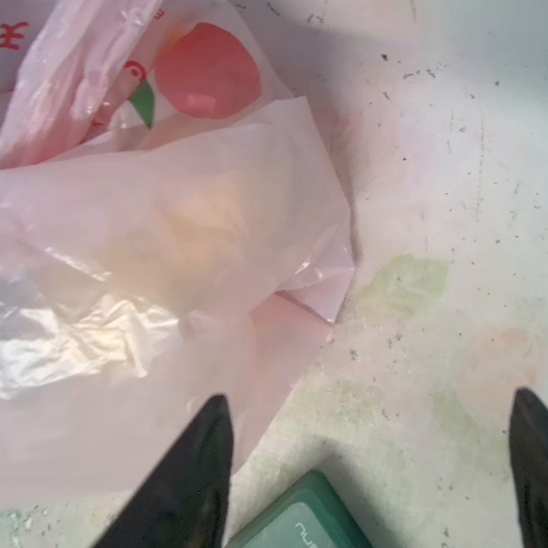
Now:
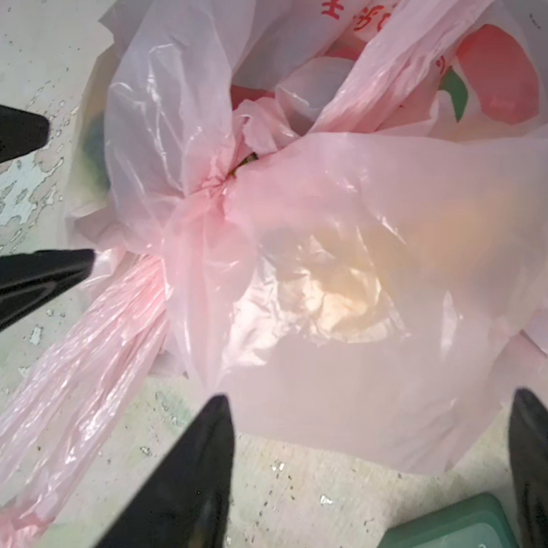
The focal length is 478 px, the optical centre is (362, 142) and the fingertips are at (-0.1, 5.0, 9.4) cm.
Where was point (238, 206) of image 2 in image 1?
out of view
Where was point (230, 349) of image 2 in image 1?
out of view
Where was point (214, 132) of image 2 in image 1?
out of view
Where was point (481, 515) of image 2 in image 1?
[298, 495]
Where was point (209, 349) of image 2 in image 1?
out of view
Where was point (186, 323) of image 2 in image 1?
out of view
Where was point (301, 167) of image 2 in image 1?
out of view
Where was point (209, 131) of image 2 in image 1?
out of view
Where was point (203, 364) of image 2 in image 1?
out of view
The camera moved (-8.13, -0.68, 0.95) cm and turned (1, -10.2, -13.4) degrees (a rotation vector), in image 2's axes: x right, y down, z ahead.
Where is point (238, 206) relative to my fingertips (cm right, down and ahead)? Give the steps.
Same point in image 1: out of view, so can't triangulate
Depth by eye ≈ 14.5 cm
Right of the camera = (x − centre x) × depth ÷ focal length = (238 − 362) × 14.5 ÷ 478 = -3.8 cm
Down from the camera = (y − centre y) × depth ÷ focal length = (206 − 142) × 14.5 ÷ 478 = 1.9 cm
From the fingertips = (right, down, depth) − fingertips = (-3.8, 1.9, 14.5) − (-0.1, 5.0, 9.4) = (-3.7, -3.1, 5.1) cm
If I closed now, would that point be between the fingertips? no
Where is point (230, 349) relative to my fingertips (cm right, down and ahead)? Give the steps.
Same point in image 1: out of view, so can't triangulate
Depth by eye ≈ 15.3 cm
Right of the camera ≈ -4.2 cm
Down from the camera ≈ 6.2 cm
From the fingertips = (right, down, depth) − fingertips = (-4.2, 6.2, 15.3) − (-0.1, 5.0, 9.4) = (-4.1, 1.2, 5.9) cm
If I closed now, would that point be between the fingertips? no
